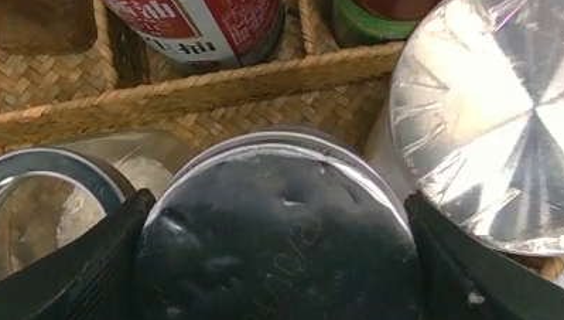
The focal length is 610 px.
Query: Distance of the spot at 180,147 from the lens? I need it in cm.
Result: About 28.6 cm
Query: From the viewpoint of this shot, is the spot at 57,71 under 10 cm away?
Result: Nope
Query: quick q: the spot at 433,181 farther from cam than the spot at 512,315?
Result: Yep
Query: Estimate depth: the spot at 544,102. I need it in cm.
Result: About 14.2 cm
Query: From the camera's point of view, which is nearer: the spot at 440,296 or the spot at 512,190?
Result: The spot at 440,296
